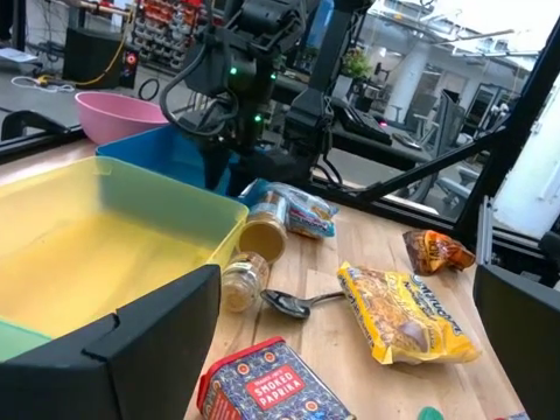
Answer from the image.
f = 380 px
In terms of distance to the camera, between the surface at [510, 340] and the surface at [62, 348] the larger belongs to the surface at [510, 340].
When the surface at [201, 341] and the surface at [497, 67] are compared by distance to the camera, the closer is the surface at [201, 341].
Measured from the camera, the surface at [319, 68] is 65.8 cm away.
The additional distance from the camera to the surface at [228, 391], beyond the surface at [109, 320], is 15.7 cm.
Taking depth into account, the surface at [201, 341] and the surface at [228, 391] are 15.8 cm apart.
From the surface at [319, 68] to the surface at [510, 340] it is 63.8 cm.
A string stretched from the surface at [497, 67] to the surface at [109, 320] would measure 471.6 cm.
